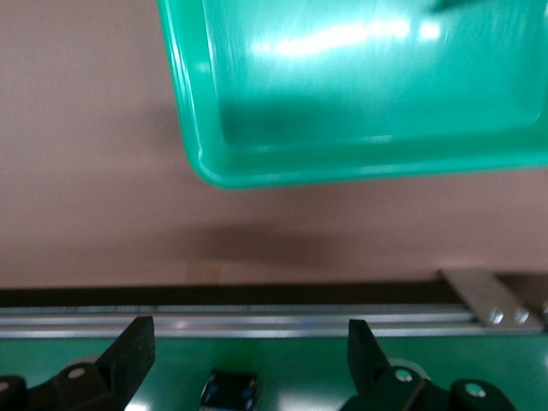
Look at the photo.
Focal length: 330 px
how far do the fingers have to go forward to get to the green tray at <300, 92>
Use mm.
Still 71 mm.
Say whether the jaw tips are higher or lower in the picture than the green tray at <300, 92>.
In the picture, the jaw tips appear lower than the green tray at <300, 92>.
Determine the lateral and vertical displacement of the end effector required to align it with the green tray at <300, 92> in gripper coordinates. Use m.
The gripper should go 0.027 m to the right and 0.129 m up.
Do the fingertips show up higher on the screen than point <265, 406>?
Yes.
